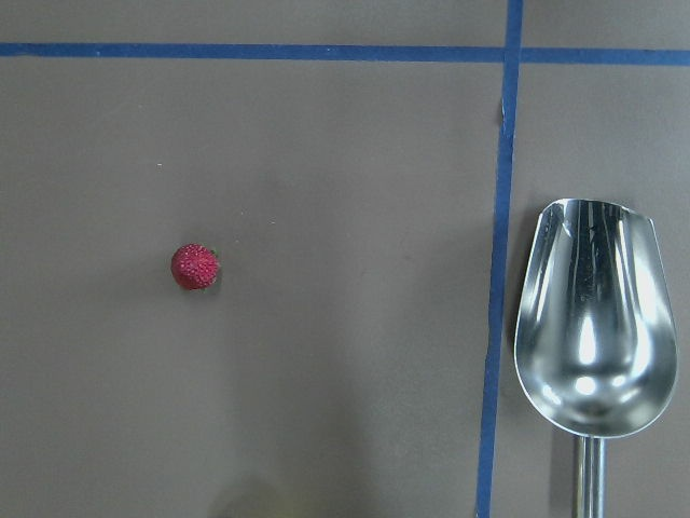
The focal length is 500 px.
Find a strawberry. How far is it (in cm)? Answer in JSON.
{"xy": [195, 264], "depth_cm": 33.3}
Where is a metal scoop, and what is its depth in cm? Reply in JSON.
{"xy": [595, 334], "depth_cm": 32.6}
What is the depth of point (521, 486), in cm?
35.1
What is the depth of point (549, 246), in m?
0.33
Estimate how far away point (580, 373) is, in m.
0.33
